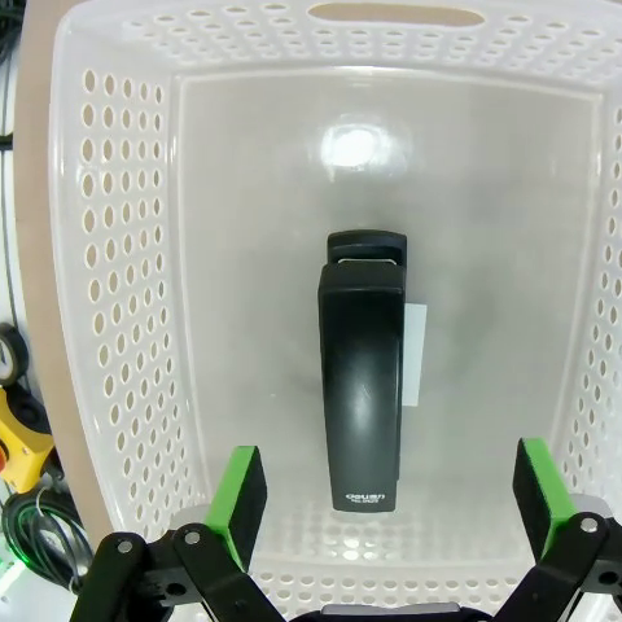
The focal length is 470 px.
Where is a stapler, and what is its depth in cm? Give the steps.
Position in the image: (363, 397)
Endpoints: (321, 370), (401, 372)
Span in pixels = √((401 − 321)² + (372 − 370)²) = 80 px
Actual span ≈ 2.8 cm
Distance = focal length × actual span ÷ span in pixels = 470 × 2.8 ÷ 80 = 16.4 cm
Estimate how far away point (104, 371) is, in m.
0.147
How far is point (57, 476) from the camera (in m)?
0.369
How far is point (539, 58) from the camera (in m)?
0.147
